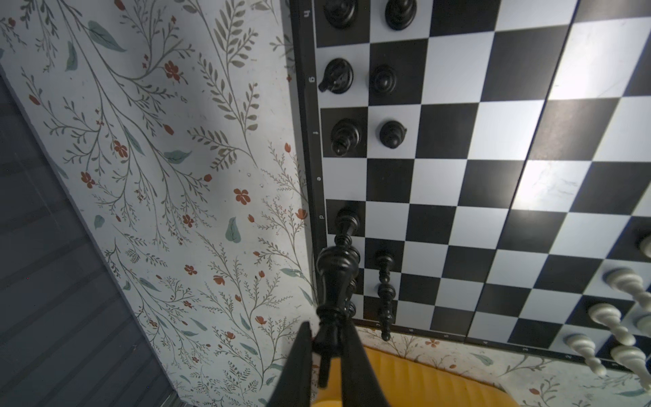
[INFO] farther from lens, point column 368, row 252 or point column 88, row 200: point column 88, row 200
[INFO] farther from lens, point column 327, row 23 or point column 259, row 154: point column 259, row 154
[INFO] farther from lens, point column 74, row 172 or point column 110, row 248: point column 110, row 248
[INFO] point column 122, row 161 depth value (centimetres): 23.4
